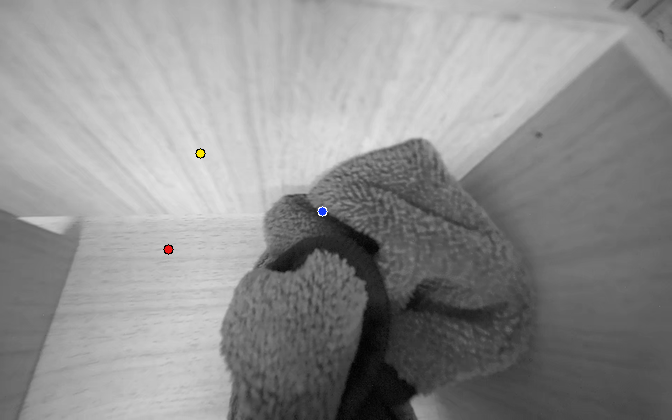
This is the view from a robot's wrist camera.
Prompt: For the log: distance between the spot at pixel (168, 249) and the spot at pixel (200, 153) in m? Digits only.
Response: 0.079

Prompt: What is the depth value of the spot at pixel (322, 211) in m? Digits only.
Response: 0.080

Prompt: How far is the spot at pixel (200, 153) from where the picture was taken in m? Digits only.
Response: 0.072

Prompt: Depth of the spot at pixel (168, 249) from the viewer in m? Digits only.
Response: 0.126

